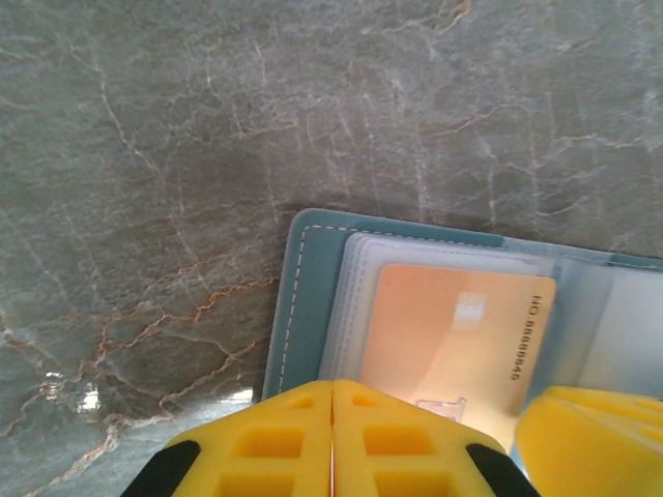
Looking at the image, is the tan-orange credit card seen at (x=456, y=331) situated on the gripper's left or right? I'd say right.
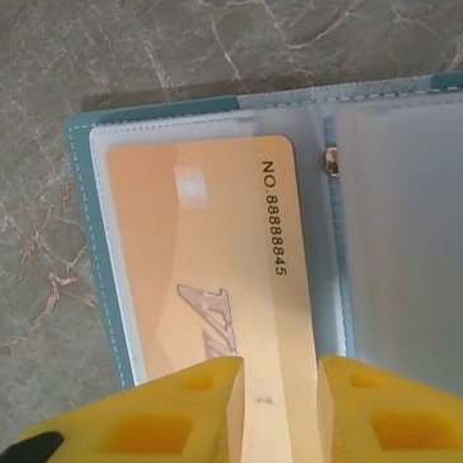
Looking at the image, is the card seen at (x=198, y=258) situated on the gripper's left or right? I'd say left.
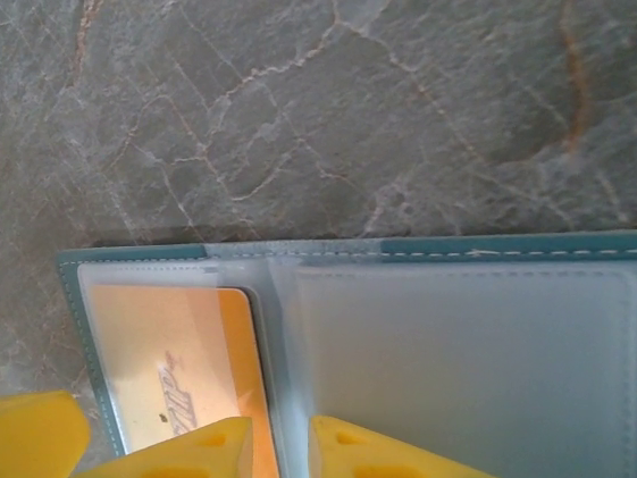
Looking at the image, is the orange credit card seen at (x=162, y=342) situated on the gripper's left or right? I'd say left.
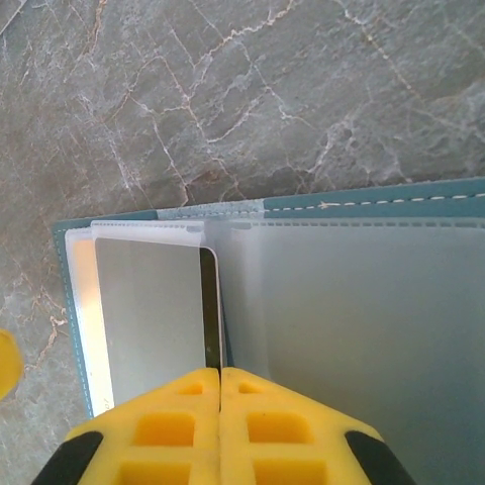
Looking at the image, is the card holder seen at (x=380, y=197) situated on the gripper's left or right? I'd say right.
